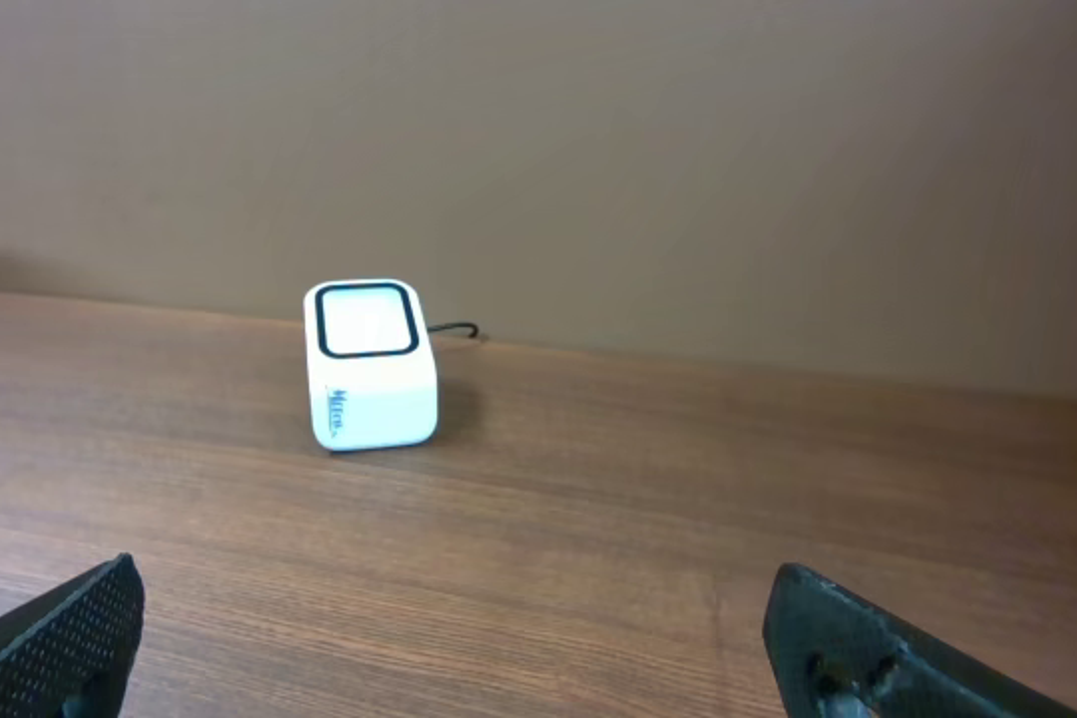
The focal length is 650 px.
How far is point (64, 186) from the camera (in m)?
0.683
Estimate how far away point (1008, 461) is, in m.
0.478
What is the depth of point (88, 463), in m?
0.448
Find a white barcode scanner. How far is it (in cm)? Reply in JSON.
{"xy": [369, 356], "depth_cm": 46.7}
